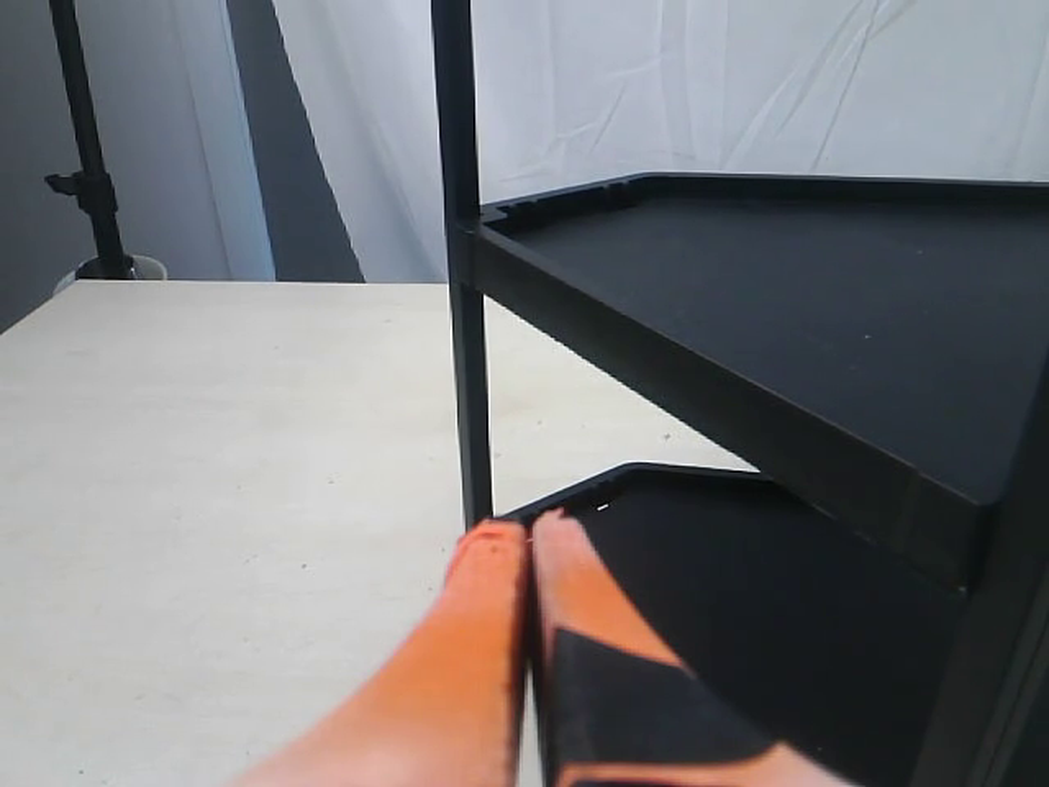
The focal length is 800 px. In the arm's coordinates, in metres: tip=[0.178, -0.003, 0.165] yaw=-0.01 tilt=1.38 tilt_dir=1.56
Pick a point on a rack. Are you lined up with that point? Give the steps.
Rack: pixel (754, 294)
Where the gripper would land, going straight down: below the picture
Offset right in the picture ≈ 0.077 m
Offset up in the picture ≈ 0.159 m
Picture right, in the arm's axes = (cos(yaw), sin(yaw)) = (cos(-0.01), sin(-0.01)) = (1.000, -0.010)
Picture up, in the arm's axes = (-sin(yaw), cos(yaw)) = (0.010, 1.000)
Move = offset right · picture right + offset up · picture up = 0.077 · (1.000, -0.010) + 0.159 · (0.010, 1.000) = (0.079, 0.158) m
Goal = tip + move = (0.178, -0.003) + (0.079, 0.158) = (0.257, 0.155) m
Length of the move = √(0.079² + 0.158²) = 0.177 m
Lined up (within 0.02 m)? 0.177 ≥ 0.02, so no
